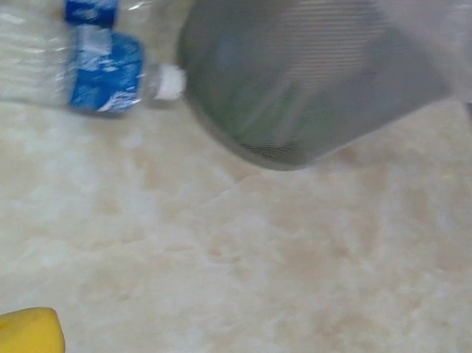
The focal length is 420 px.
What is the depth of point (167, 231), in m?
0.35
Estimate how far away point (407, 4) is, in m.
0.22
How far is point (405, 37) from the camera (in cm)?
24.8
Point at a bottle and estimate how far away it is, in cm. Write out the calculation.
Position in the image: (22, 55)
Edge pixels: (64, 105), (75, 27)
Size in the image = √((75 - 64)² + (105 - 27)²) = 79 px
Real size ≈ 6.2 cm
Depth = focal length × real size / size in the image = 420 × 6.2 / 79 = 33.0 cm
